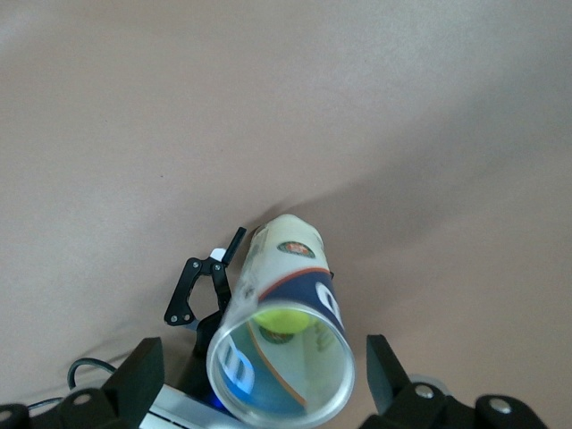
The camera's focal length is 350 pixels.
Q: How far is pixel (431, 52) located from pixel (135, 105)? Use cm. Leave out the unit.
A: 29.4
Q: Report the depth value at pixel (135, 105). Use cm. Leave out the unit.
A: 34.4
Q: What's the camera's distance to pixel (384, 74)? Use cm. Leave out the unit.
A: 33.4
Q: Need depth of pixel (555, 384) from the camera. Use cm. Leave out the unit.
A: 40.3
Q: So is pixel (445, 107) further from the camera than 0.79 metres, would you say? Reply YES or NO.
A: NO
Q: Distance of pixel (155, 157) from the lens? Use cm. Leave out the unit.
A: 35.4
